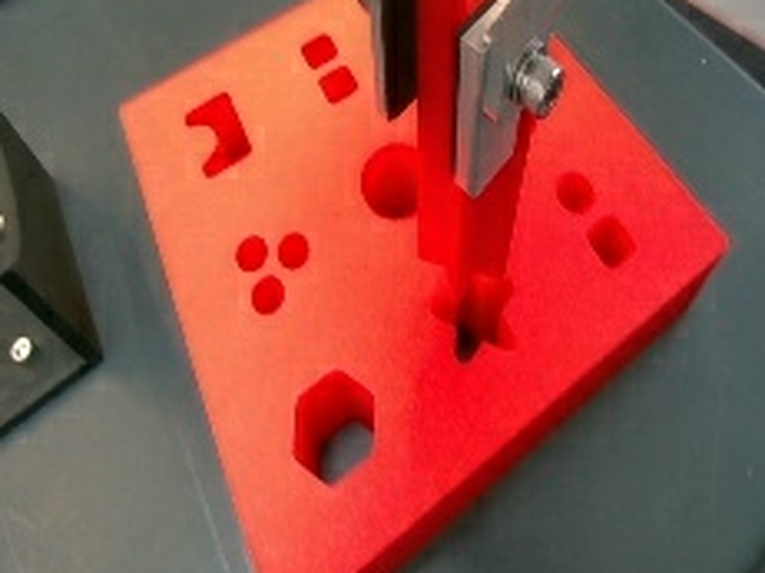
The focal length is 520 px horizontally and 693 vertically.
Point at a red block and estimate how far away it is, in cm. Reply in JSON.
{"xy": [607, 246], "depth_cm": 24.9}
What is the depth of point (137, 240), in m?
0.31
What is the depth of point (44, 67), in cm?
37.3
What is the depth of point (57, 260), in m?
0.27
